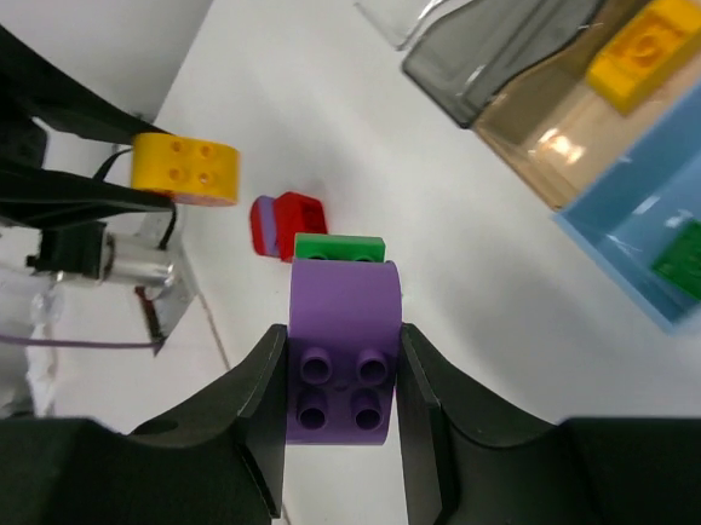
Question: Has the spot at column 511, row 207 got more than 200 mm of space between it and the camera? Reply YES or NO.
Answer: YES

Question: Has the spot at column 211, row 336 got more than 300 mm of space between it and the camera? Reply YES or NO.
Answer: YES

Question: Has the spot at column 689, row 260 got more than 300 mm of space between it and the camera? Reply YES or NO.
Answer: NO

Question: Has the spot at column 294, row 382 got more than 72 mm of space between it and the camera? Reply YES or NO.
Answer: YES

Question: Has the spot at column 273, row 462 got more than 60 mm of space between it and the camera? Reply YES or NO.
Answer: YES

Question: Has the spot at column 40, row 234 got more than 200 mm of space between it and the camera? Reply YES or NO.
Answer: YES

